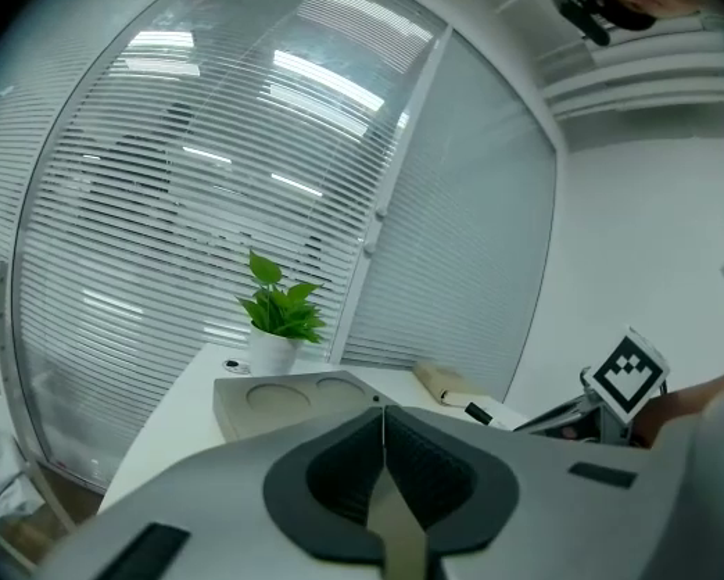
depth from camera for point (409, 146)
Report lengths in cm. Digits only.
59.3
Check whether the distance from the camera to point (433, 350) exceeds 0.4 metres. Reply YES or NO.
YES
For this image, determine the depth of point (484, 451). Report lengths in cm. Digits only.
5.2
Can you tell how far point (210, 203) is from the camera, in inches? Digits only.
16.4
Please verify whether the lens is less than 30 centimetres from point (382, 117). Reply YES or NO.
NO
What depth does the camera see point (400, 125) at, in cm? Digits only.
56.5
